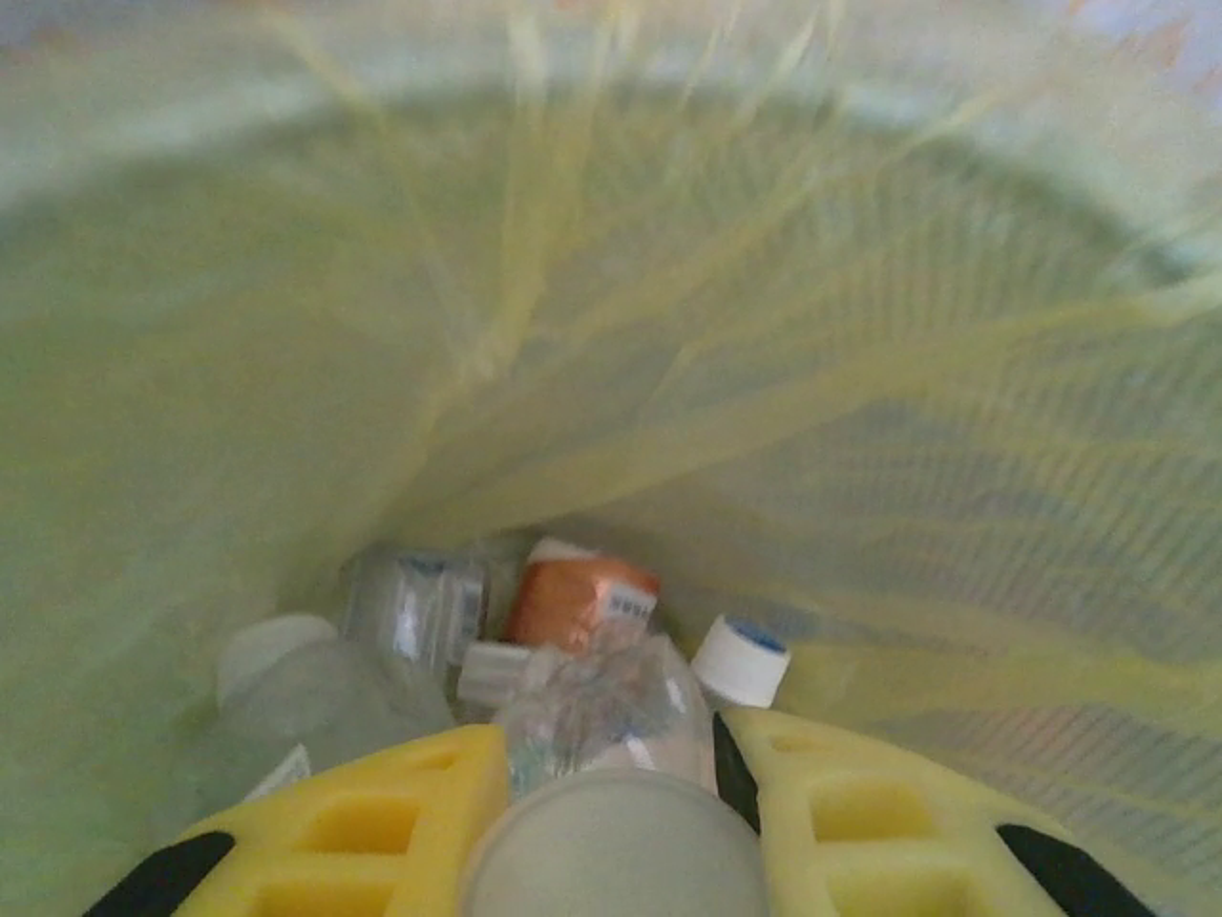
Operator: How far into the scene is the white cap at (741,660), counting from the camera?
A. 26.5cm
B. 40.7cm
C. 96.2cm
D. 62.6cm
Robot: A
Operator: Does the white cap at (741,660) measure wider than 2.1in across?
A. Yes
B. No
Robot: B
